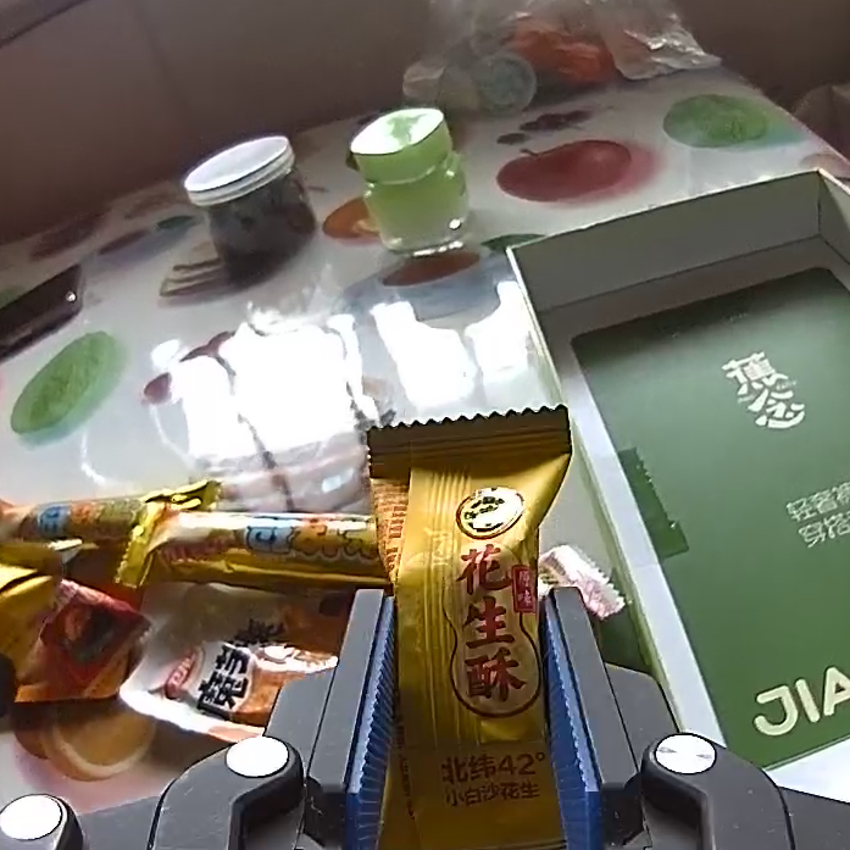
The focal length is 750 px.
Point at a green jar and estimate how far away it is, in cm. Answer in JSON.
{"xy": [404, 156], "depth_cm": 36.1}
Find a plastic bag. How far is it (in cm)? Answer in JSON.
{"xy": [546, 7], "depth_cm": 45.9}
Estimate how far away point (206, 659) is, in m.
0.222
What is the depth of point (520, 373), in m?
0.298
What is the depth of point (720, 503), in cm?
22.2
